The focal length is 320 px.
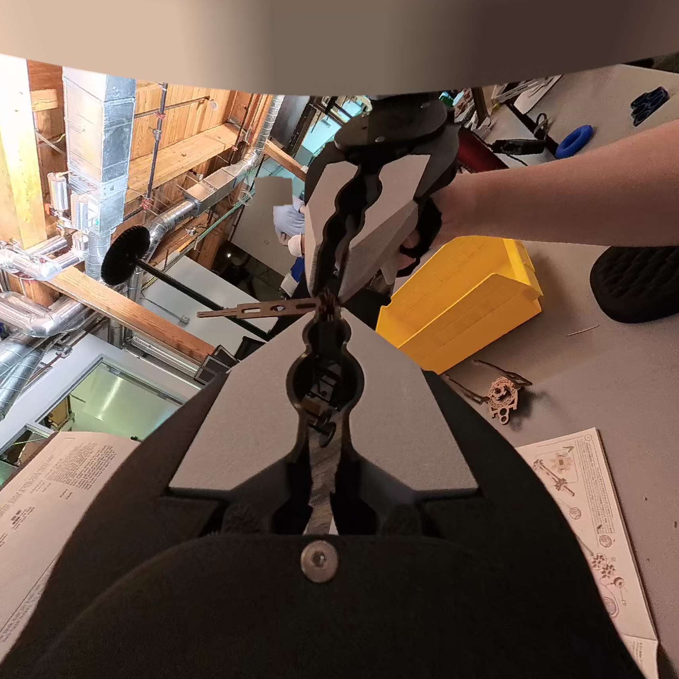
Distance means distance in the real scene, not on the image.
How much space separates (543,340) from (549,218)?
0.198 meters

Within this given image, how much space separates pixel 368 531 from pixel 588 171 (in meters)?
0.453

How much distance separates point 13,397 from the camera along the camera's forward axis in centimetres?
273.7

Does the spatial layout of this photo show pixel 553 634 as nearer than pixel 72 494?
Yes

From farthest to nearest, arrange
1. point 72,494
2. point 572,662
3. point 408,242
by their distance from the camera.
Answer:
point 72,494, point 408,242, point 572,662

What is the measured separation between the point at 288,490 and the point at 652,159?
0.347 m

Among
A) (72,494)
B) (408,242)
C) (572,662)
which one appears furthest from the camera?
(72,494)

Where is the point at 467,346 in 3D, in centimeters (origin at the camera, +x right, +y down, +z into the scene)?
(20.4, 1.1, 51.7)

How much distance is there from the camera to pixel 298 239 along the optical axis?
2.202m

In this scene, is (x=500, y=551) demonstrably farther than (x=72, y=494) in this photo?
No

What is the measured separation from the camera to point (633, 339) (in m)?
0.329

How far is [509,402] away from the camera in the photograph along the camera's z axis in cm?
39.5

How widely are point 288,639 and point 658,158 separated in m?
0.364

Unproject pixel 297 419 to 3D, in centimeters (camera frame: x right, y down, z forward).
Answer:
(-1.1, 2.0, 8.0)

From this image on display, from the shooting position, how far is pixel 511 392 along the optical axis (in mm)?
399

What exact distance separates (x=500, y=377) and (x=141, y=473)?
47.1 centimetres

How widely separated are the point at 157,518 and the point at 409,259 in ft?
0.706

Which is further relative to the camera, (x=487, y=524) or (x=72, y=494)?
(x=72, y=494)

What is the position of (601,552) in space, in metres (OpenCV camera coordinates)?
(0.204, 0.166, 0.256)

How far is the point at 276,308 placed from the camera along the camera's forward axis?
0.531ft

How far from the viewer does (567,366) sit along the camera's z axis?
37.4cm

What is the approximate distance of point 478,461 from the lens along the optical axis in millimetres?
70

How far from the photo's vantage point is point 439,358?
54.5 cm
